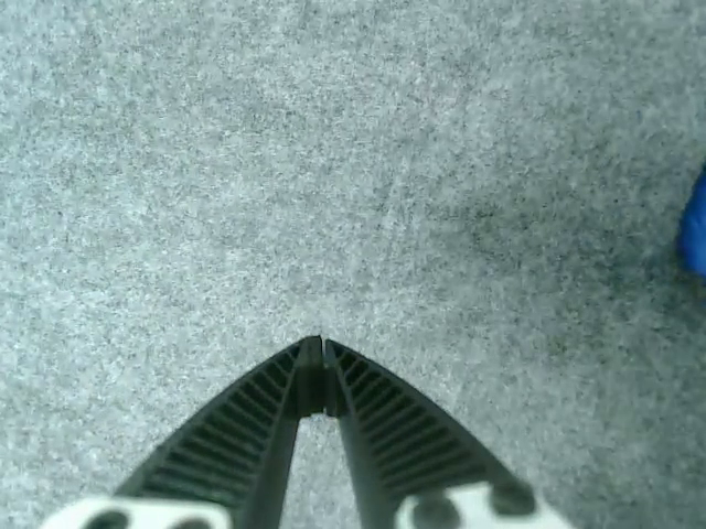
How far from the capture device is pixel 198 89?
225mm

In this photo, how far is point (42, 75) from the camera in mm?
233

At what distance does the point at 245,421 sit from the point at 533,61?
0.19 metres

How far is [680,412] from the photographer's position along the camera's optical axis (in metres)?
0.21

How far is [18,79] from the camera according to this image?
0.23 m

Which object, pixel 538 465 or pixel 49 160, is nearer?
pixel 538 465

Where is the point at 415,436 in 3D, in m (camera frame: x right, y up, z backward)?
(0.012, -0.032, -0.093)

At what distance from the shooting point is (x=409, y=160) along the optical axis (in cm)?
21.5

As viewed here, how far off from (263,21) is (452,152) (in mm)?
101

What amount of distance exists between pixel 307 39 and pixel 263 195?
7.1cm

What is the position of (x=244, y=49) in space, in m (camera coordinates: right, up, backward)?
(-0.047, 0.096, -0.221)

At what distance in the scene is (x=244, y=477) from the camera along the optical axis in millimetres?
85

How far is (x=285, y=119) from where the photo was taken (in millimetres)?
220

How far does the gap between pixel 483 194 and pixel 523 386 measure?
83mm

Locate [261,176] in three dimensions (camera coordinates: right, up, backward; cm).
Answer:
(-4.0, 4.0, -22.3)

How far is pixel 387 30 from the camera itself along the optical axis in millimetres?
213

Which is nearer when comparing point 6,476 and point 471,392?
point 471,392

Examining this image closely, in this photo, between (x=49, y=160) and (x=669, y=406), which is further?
(x=49, y=160)

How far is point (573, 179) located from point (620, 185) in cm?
1.9

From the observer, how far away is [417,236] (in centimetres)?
21.5

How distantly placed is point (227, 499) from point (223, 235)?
159 millimetres
